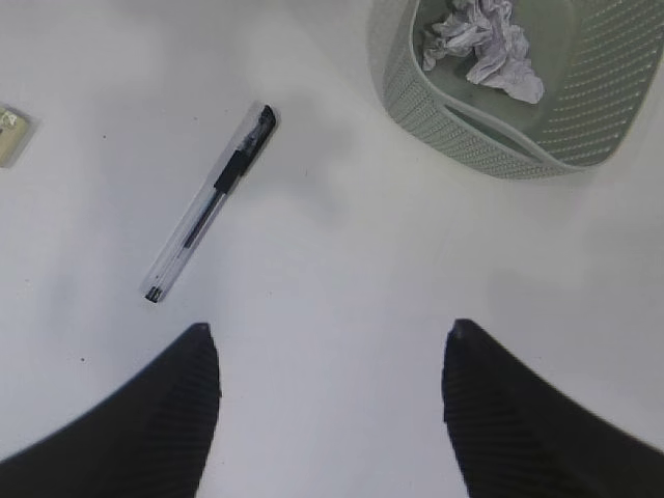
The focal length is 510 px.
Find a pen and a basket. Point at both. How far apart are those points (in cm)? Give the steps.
Pen: at (209, 201), depth ≈ 33.9 cm
Basket: at (489, 144), depth ≈ 31.0 cm
Difference in the image plane ≈ 18.0 cm
Depth difference = 33.9 - 31.0 = 2.9 cm
Distance = √(difference in the image plane² + depth difference²) = √(18.0² + 2.9²) = 18.2 cm
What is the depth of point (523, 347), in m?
0.377
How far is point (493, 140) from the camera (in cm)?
30.3
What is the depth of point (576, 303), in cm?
39.1
